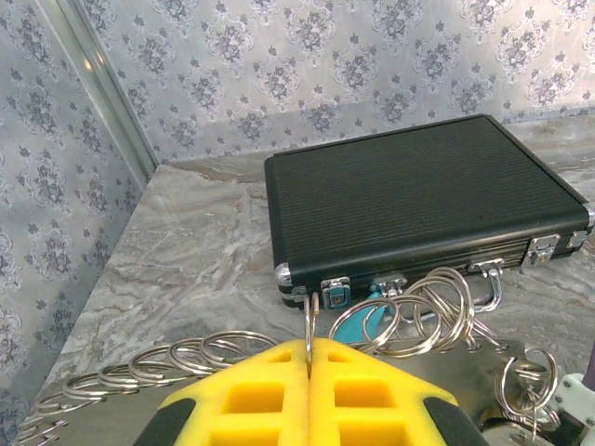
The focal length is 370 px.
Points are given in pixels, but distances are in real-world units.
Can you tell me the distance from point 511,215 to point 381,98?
30.4 centimetres

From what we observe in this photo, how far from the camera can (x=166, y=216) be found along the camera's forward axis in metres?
0.52

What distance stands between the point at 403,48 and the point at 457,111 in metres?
0.14

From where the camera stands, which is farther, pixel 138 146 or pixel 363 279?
pixel 138 146

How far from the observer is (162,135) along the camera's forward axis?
616 millimetres

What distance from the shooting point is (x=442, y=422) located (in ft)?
0.18

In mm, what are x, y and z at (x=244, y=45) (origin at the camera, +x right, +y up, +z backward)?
(-81, 254, -516)

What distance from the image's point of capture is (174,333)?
0.37m

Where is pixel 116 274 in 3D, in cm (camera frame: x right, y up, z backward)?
(-22.8, -6.3, -44.6)

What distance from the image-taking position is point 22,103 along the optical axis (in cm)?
41.2

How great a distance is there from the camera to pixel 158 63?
0.54 meters

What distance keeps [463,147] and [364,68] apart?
0.20m

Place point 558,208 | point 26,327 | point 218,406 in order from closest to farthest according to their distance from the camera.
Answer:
point 218,406, point 558,208, point 26,327

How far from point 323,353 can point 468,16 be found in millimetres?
552

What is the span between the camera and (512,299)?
34.3 cm

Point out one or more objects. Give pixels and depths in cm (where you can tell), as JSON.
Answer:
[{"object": "black case", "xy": [418, 204], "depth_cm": 36.3}, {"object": "thin metal keyring", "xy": [310, 316]}]

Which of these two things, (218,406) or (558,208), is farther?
(558,208)

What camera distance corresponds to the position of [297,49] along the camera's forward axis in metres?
0.52
